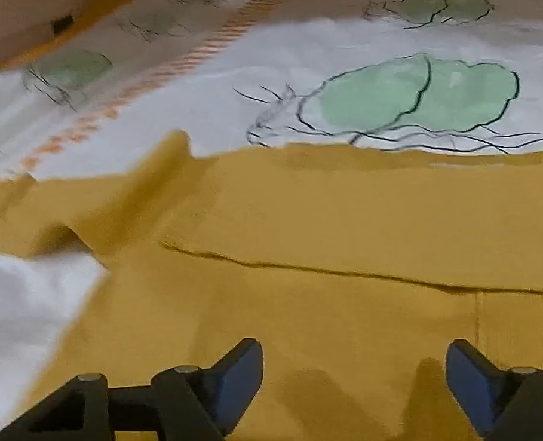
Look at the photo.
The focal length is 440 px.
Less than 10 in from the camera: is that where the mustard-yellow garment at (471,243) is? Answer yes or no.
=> Yes.
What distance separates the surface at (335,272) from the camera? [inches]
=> The z-distance from the camera to the surface at (335,272) is 8.3 in.
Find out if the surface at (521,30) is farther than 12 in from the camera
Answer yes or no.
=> Yes.
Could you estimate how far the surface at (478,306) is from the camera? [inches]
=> The surface at (478,306) appears at a camera distance of 6.7 in.
